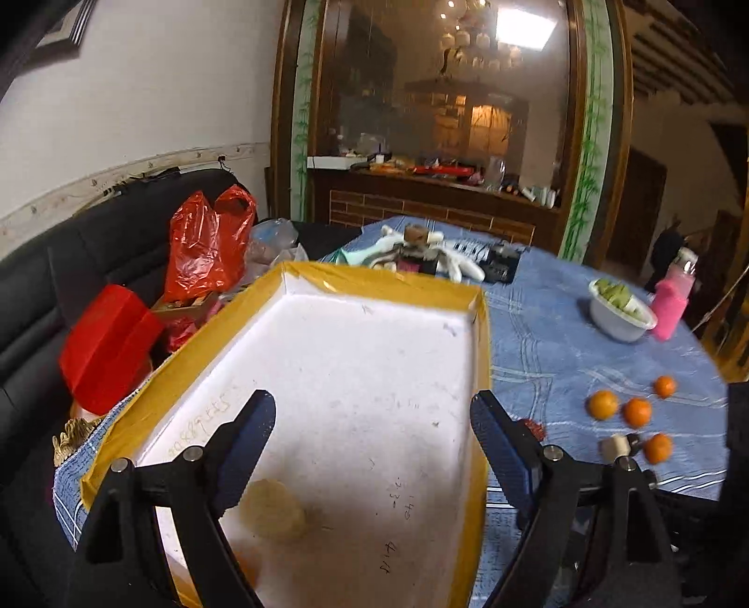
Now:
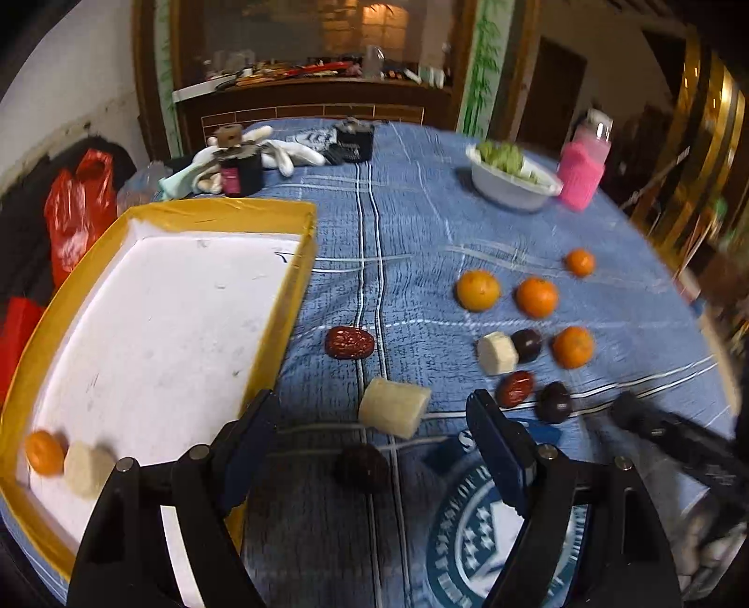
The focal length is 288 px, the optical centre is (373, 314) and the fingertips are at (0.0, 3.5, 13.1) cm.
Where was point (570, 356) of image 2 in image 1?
[655, 454]
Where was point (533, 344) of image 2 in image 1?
[636, 443]
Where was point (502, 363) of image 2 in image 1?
[620, 452]
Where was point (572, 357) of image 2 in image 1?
[656, 455]
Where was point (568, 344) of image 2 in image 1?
[655, 446]
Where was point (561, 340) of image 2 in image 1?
[650, 443]
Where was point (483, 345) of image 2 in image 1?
[607, 442]
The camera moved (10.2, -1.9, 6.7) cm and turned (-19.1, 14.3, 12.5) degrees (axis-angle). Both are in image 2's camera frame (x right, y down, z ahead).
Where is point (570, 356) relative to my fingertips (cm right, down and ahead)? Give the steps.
Same point in image 1: (655, 454)
Lens distortion: too large to triangulate
Depth: about 17.8 cm
Right of the camera: about 14.8 cm
Down from the camera: about 3.1 cm
Offset = (right, down, depth) - fingertips = (14.8, 3.1, 17.8) - (0.0, 3.5, 13.1) = (14.8, -0.4, 4.7) cm
If I closed now, would that point be between the fingertips? no
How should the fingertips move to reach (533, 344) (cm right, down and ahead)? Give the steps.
Same point in image 1: (636, 443)
Lens distortion: too large to triangulate
Depth: about 17.8 cm
Right of the camera: about 11.2 cm
Down from the camera: about 2.1 cm
Offset = (right, down, depth) - fingertips = (11.2, 2.1, 17.8) - (0.0, 3.5, 13.1) = (11.2, -1.4, 4.7) cm
If I closed now, would that point be between the fingertips? no
